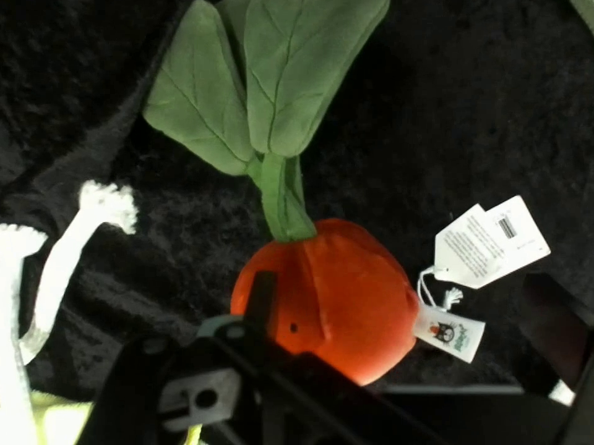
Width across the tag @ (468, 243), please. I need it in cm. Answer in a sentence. The width of the tag @ (468, 243) is 4.0 cm.
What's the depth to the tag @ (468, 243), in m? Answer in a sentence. From the lens, the tag @ (468, 243) is about 0.227 m away.
